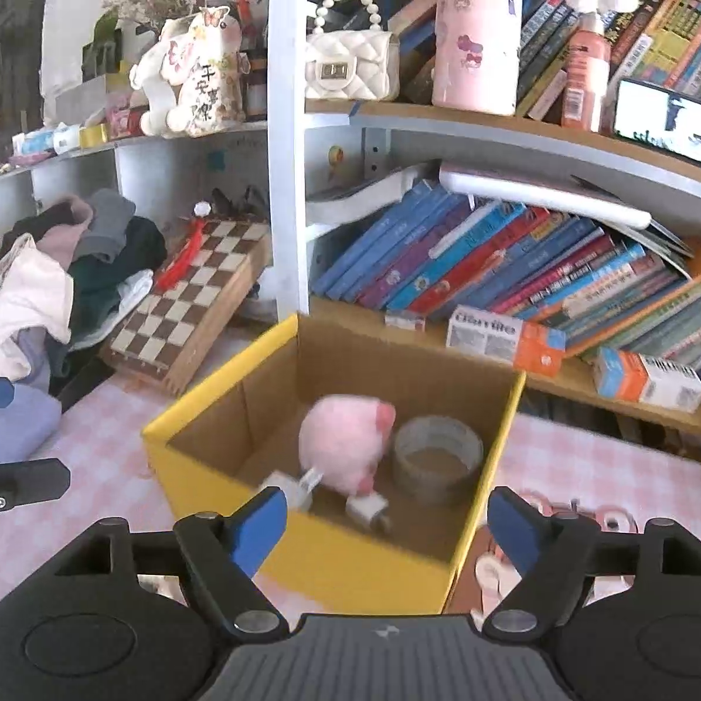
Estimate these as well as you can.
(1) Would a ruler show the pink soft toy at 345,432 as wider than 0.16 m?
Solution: no
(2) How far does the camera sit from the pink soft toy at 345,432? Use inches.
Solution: 13.6 in
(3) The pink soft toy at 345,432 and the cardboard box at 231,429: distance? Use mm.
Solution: 116 mm
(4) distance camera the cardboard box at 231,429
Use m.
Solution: 0.384 m
